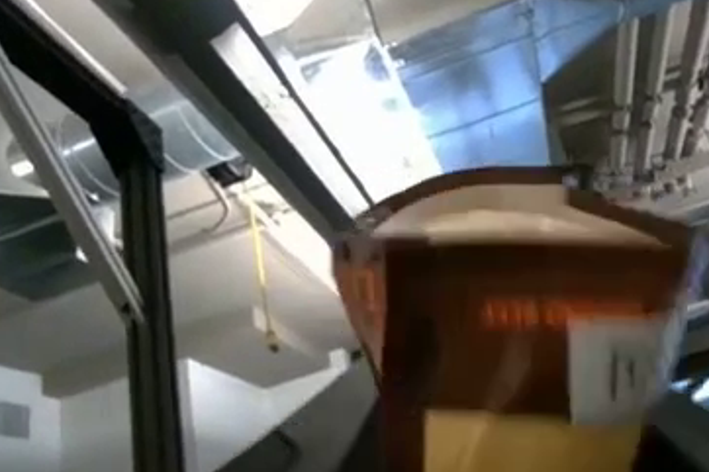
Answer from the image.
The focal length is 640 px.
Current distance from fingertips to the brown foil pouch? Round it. 2 inches.
